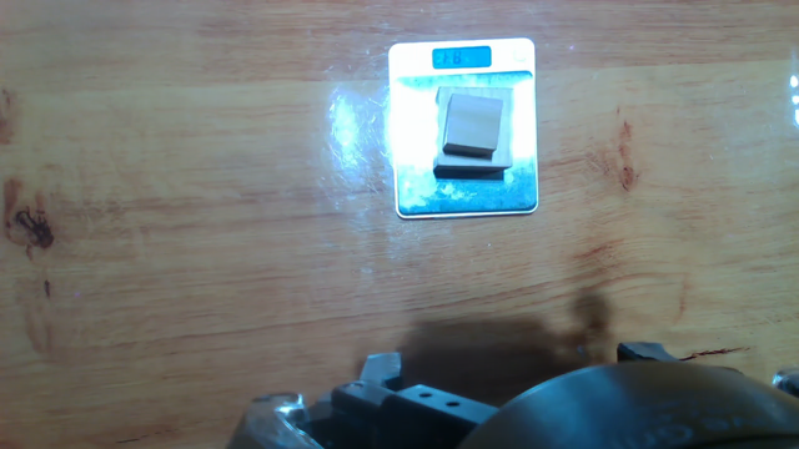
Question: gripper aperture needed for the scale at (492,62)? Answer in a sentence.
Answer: Measured across, the scale at (492,62) comes to 10.8 cm.

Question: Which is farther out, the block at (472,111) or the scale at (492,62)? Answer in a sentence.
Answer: Of the two, the block at (472,111) and the scale at (492,62), the farther is the scale.

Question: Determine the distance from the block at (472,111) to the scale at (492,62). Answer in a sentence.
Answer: As the crow flies, the block at (472,111) to the scale at (492,62) is 9.9 cm.

